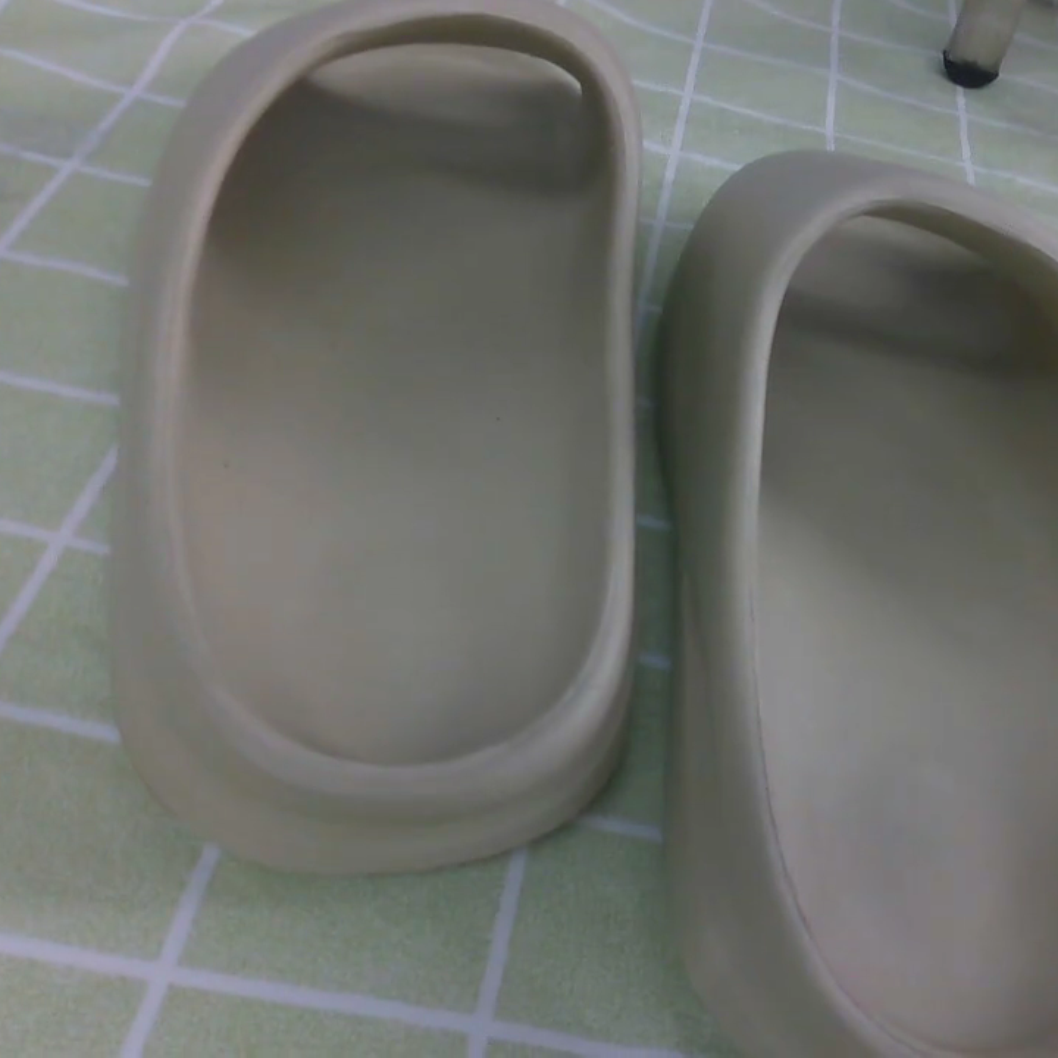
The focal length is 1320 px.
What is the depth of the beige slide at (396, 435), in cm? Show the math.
Actual size ≈ 8.6 cm
Endpoints: (122, 432), (632, 439)
Apparent size = √((632 − 122)² + (439 − 432)²) = 510 px
Depth = focal length × actual size / apparent size = 1320 × 8.6 / 510 = 22.3 cm
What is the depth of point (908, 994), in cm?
20.5
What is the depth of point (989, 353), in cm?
28.7
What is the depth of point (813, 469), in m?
0.282
